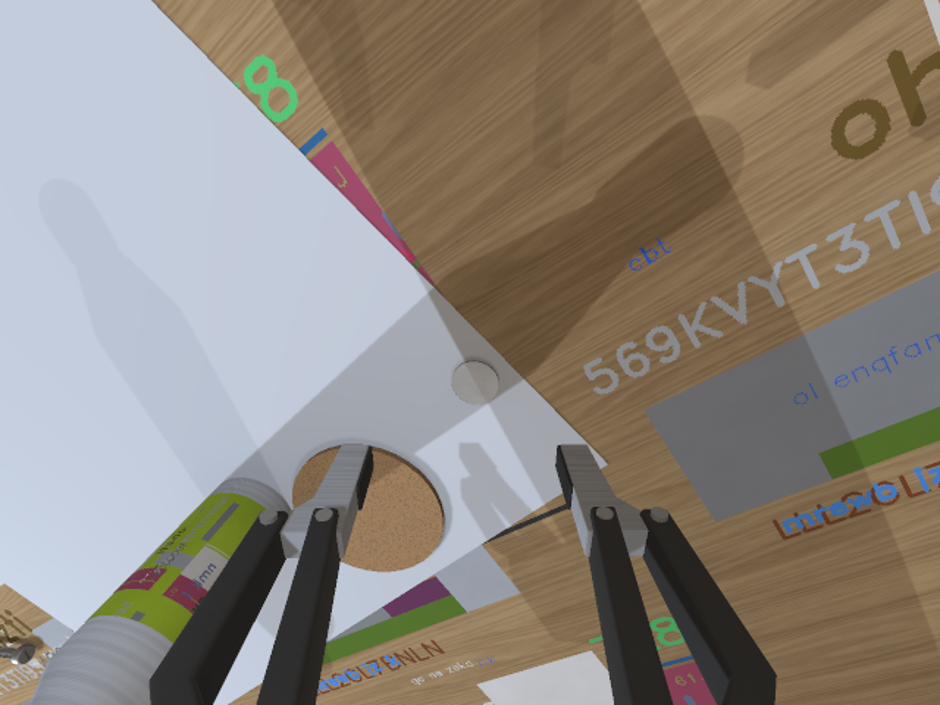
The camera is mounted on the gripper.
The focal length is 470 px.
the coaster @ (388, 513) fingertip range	0.151 m.
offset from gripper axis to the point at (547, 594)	Right by 0.053 m, down by 0.166 m.
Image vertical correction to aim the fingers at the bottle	Down.
